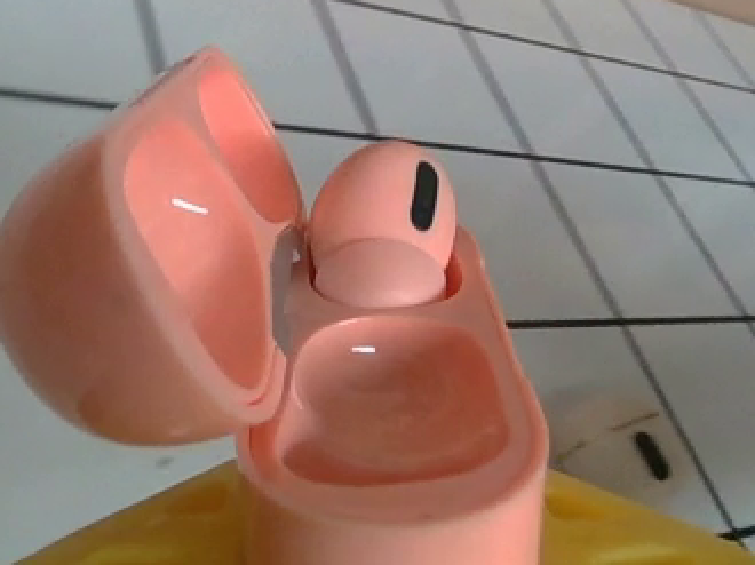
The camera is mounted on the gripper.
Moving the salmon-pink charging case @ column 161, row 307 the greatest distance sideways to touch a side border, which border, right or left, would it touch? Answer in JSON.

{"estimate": "right"}

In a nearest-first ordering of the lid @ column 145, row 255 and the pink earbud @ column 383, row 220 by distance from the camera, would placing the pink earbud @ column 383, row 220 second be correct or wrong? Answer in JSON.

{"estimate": "correct"}

